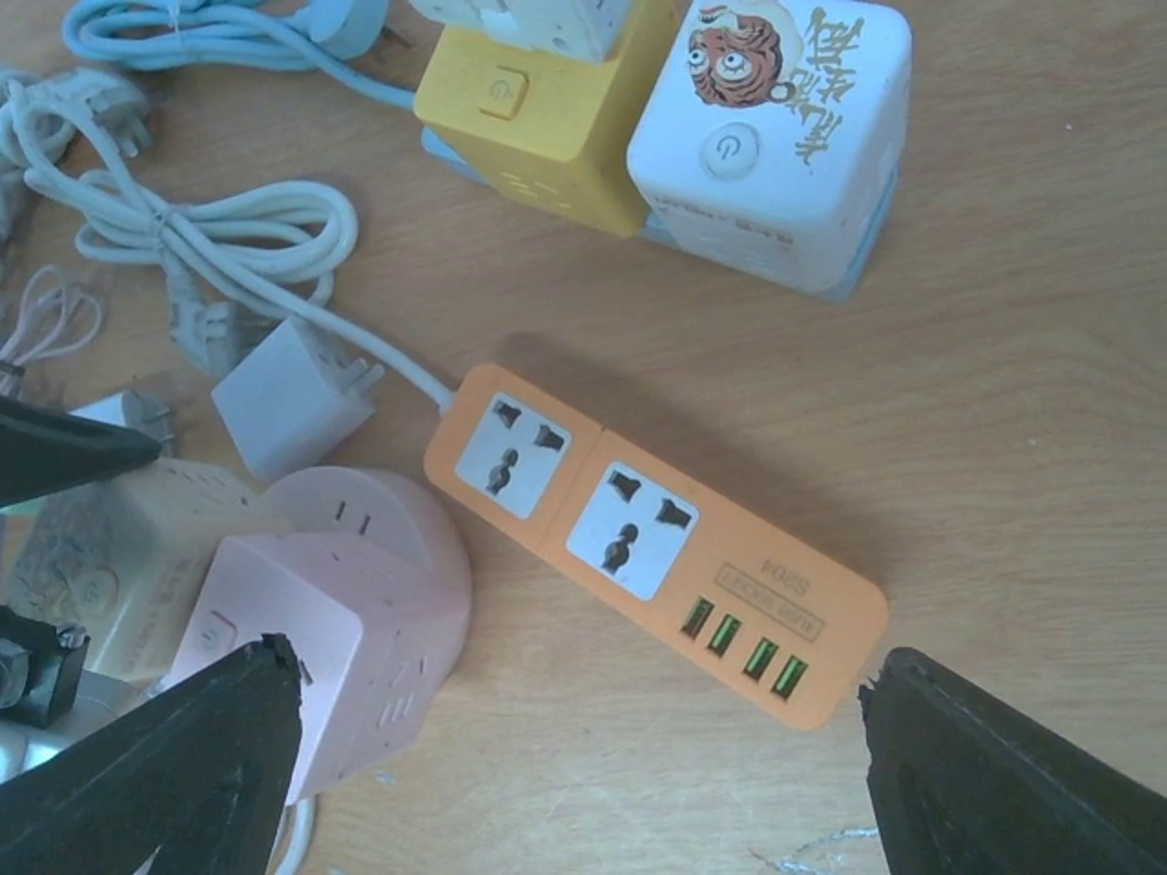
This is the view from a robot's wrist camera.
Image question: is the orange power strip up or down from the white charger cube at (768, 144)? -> down
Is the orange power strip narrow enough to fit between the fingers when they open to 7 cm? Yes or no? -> yes
